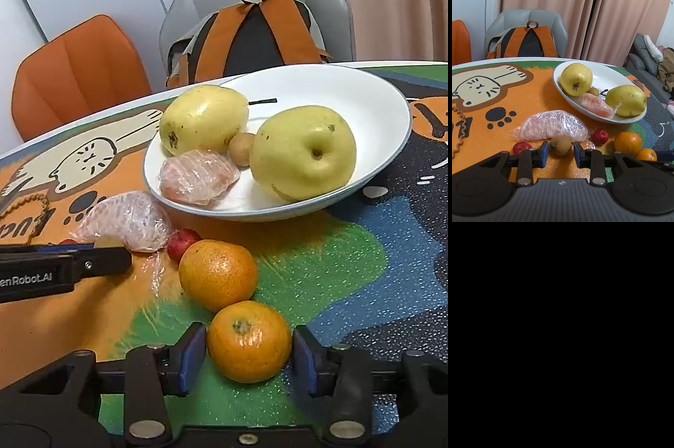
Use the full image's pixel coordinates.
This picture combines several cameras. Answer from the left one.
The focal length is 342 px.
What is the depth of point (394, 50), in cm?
120.1
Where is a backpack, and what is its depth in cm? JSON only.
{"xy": [257, 34], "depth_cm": 58.9}
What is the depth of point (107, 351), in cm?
19.9
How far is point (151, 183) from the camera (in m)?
0.229
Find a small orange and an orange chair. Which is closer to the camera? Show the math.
Small orange: at (248, 340), depth ~ 12.9 cm
Orange chair: at (78, 76), depth ~ 91.9 cm
Comparison: 12.9 < 91.9
Closer: small orange
